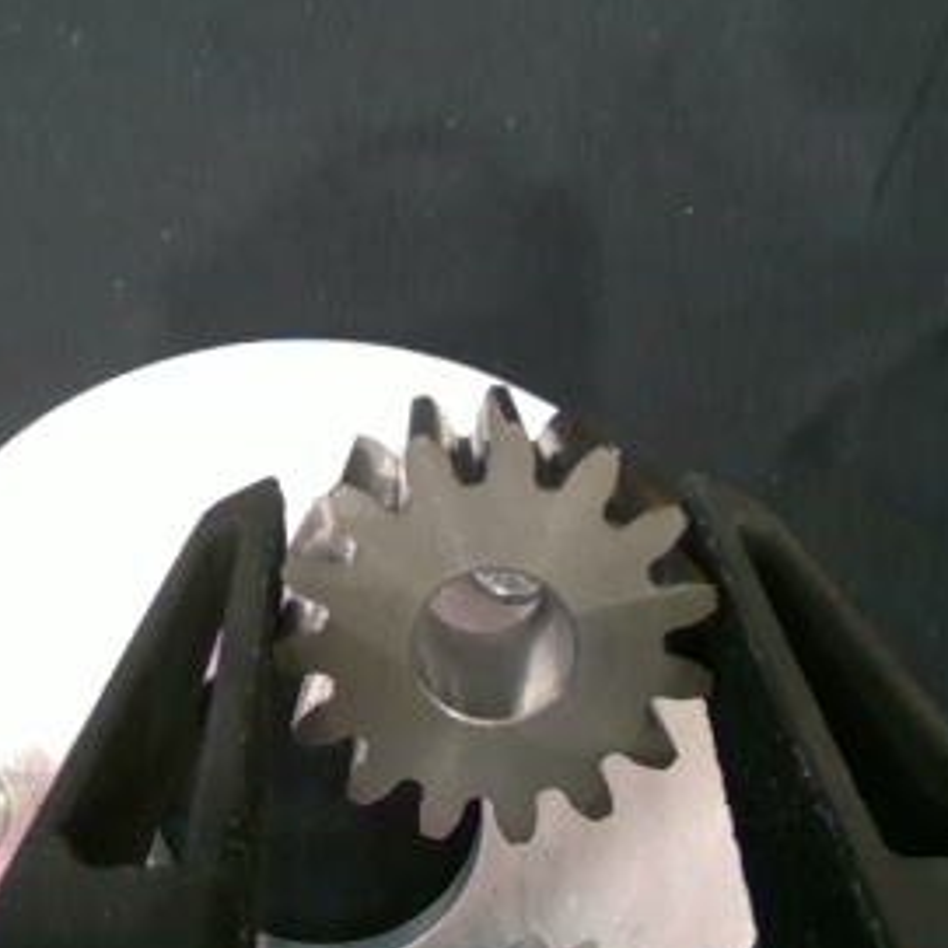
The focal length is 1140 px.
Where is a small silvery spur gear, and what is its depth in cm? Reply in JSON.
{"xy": [484, 711], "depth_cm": 11.0}
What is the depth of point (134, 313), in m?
0.159
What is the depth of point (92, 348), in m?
0.161
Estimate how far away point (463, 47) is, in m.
0.149
